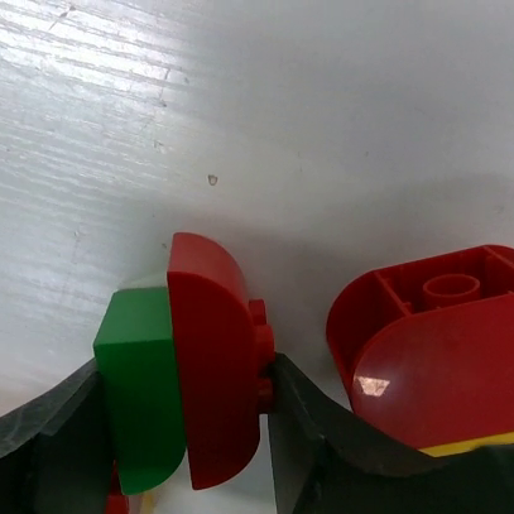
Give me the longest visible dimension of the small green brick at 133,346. roughly 54 millimeters
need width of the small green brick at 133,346 roughly 18 millimeters
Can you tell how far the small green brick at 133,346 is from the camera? roughly 116 millimeters
